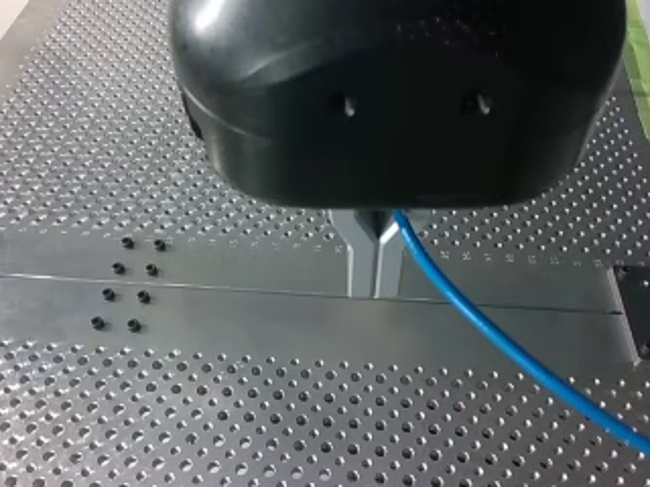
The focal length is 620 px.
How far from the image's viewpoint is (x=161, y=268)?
560 millimetres

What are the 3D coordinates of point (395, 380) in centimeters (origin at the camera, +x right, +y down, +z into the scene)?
(5.6, 10.9, 48.8)

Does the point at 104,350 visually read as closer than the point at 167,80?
Yes

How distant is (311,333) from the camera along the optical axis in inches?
20.31

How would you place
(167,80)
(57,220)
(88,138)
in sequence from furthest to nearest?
(167,80), (88,138), (57,220)

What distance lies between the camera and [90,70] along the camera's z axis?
763mm

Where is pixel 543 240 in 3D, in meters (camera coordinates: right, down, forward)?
(0.208, -0.003, 0.589)

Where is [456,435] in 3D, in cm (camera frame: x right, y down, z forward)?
(9.8, 14.4, 45.9)

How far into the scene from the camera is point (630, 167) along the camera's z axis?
2.161ft

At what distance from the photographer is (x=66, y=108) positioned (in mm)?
712

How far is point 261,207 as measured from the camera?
2.011ft

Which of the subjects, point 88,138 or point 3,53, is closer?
point 88,138

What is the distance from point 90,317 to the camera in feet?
1.72

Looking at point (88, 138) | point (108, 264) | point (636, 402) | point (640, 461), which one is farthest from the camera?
point (88, 138)

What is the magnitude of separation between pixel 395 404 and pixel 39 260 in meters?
0.34

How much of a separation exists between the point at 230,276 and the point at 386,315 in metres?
0.14

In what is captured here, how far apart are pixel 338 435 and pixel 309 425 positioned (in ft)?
0.07

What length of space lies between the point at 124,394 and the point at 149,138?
1.017 feet

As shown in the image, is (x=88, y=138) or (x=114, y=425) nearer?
(x=114, y=425)

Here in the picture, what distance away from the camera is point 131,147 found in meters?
0.67

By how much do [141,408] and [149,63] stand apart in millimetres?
469

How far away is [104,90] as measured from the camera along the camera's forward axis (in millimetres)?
737
